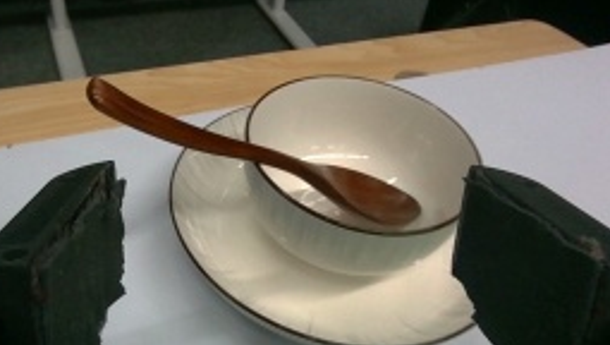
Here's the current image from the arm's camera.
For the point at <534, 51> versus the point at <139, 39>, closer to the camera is the point at <534, 51>.
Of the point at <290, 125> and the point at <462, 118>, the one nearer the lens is the point at <290, 125>.
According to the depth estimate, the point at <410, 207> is 28.0 cm from the camera.
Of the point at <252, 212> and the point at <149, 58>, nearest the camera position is the point at <252, 212>.
